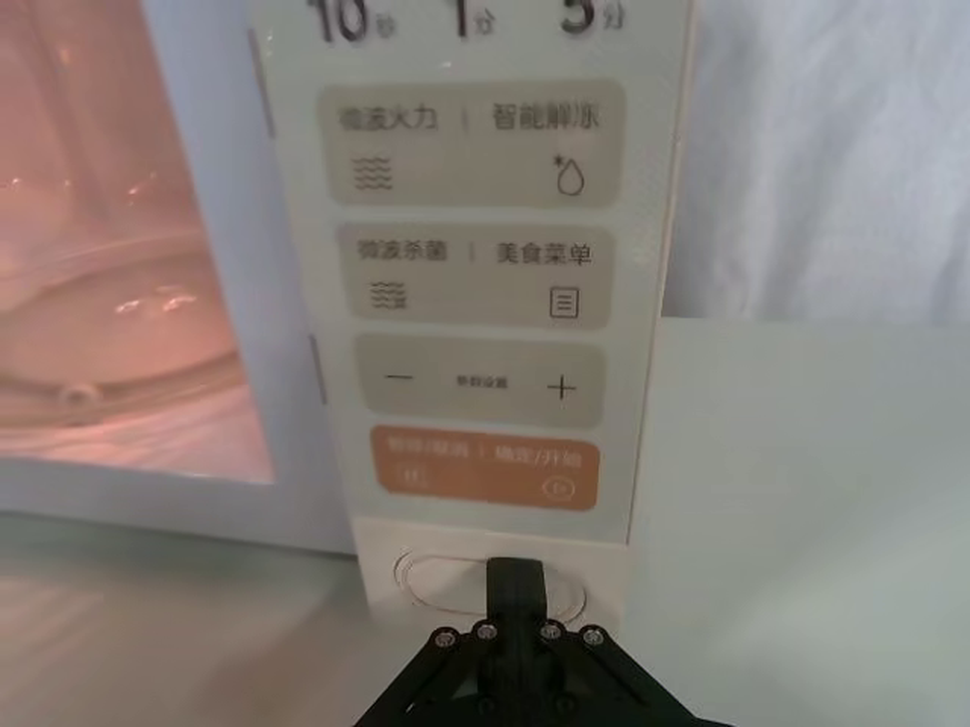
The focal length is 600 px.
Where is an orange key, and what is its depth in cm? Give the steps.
Position in the image: (485, 468)
Opposite edges: (374, 458), (597, 477)
Size in the image = √((597 - 374)² + (477 - 458)²) = 224 px
Actual size ≈ 5.8 cm
Distance = focal length × actual size / size in the image = 600 × 5.8 / 224 = 15.5 cm
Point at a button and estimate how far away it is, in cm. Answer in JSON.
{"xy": [456, 582], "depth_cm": 17.8}
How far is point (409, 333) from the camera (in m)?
0.136
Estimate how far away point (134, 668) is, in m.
0.202
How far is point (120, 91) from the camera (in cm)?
41.5
